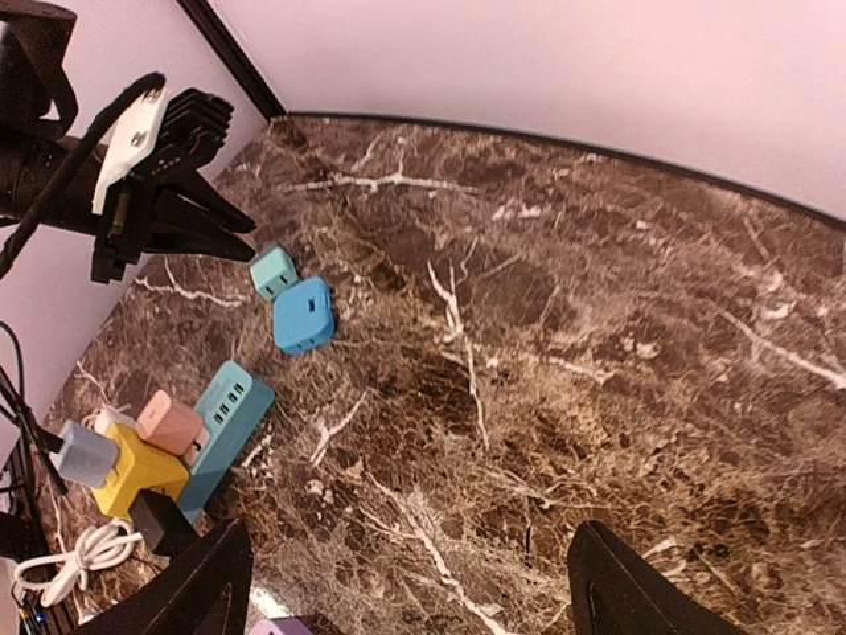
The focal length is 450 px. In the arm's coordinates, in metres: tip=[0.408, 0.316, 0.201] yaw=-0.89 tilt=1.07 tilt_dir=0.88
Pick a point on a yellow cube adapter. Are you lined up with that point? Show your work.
Yellow cube adapter: at (142, 468)
Where the gripper would land, going straight down: (525, 567)
Offset right in the picture ~ -0.262 m
Offset up in the picture ~ 0.059 m
Picture right, in the arm's axes = (cos(yaw), sin(yaw)) = (cos(-0.89), sin(-0.89)) = (0.629, -0.777)
Picture up, in the arm's axes = (-sin(yaw), cos(yaw)) = (0.777, 0.629)
Move = offset right * picture right + offset up * picture up = -0.262 * (0.629, -0.777) + 0.059 * (0.777, 0.629) = (-0.119, 0.241) m
New position = tip + move = (0.408, 0.316) + (-0.119, 0.241) = (0.289, 0.557) m
Distance to move = sqrt((-0.119)**2 + 0.241**2) = 0.269 m
Lined up (within 0.02 m)? 0.269 >= 0.02, so no
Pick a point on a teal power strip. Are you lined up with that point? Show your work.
Teal power strip: at (235, 400)
Where the gripper would land, going straight down: (525, 567)
Offset right in the picture ~ -0.219 m
Offset up in the picture ~ 0.135 m
Picture right, in the arm's axes = (cos(yaw), sin(yaw)) = (cos(-0.89), sin(-0.89)) = (0.629, -0.777)
Picture up, in the arm's axes = (-sin(yaw), cos(yaw)) = (0.777, 0.629)
Move = offset right * picture right + offset up * picture up = -0.219 * (0.629, -0.777) + 0.135 * (0.777, 0.629) = (-0.033, 0.255) m
New position = tip + move = (0.408, 0.316) + (-0.033, 0.255) = (0.375, 0.571) m
Distance to move = sqrt((-0.033)**2 + 0.255**2) = 0.257 m
Lined up (within 0.02 m)? 0.257 >= 0.02, so no
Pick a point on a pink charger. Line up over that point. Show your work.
Pink charger: at (168, 426)
Where the gripper would land, going straight down: (525, 567)
Offset right in the picture ~ -0.257 m
Offset up in the picture ~ 0.100 m
Picture right, in the arm's axes = (cos(yaw), sin(yaw)) = (cos(-0.89), sin(-0.89)) = (0.629, -0.777)
Picture up, in the arm's axes = (-sin(yaw), cos(yaw)) = (0.777, 0.629)
Move = offset right * picture right + offset up * picture up = -0.257 * (0.629, -0.777) + 0.100 * (0.777, 0.629) = (-0.084, 0.263) m
New position = tip + move = (0.408, 0.316) + (-0.084, 0.263) = (0.324, 0.579) m
Distance to move = sqrt((-0.084)**2 + 0.263**2) = 0.276 m
Already lined up (within 0.02 m)? 0.276 >= 0.02, so no
